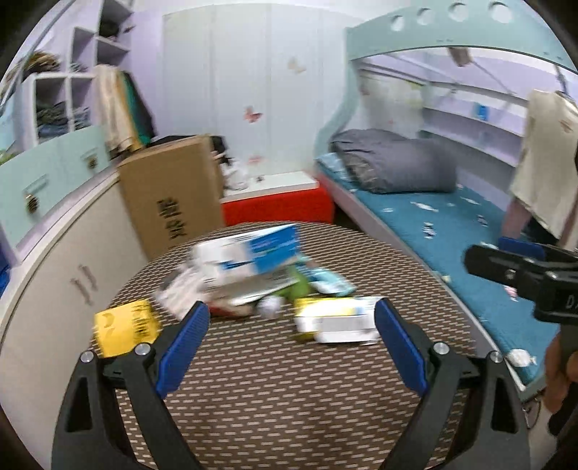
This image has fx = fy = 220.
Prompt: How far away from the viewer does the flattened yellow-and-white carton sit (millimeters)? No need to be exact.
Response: 230 millimeters

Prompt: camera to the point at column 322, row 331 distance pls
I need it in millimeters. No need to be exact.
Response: 233 millimeters

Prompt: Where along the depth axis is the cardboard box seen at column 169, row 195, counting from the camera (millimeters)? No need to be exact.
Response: 911 millimeters

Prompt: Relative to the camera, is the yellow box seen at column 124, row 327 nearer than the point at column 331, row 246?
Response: yep

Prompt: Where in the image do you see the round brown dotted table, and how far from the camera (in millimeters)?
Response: column 274, row 390, 198 millimeters

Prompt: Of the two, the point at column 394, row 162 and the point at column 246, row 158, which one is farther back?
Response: the point at column 246, row 158

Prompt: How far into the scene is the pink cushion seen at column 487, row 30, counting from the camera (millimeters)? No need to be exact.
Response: not in frame

